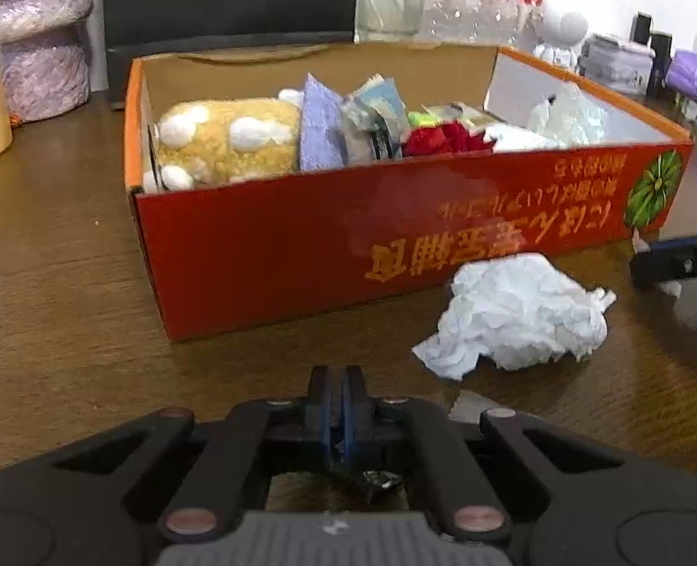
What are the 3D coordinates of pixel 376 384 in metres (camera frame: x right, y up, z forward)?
(0.011, -0.039, 0.185)

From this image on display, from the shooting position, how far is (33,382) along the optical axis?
170 millimetres

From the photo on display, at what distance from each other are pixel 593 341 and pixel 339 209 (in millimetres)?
121

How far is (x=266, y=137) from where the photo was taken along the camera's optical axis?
245mm

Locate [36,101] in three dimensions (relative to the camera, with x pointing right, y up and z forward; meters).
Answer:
(-0.317, 0.181, 0.399)

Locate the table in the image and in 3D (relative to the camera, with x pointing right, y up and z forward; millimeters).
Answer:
[11, 316], at (-164, -18, 197)

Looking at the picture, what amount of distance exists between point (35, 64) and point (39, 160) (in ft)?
0.439

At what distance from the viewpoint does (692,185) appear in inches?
14.72

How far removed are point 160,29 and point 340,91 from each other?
194 mm

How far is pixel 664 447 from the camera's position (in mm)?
160

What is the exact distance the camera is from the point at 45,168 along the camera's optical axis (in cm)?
32.3

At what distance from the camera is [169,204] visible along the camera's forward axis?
153 millimetres

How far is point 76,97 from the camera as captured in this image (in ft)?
1.414

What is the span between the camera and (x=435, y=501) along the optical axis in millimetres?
66

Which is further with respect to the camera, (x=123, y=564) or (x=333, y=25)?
(x=333, y=25)

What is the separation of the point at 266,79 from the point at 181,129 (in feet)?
0.410

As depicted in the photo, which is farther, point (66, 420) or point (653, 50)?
point (653, 50)

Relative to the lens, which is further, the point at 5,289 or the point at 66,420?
the point at 5,289
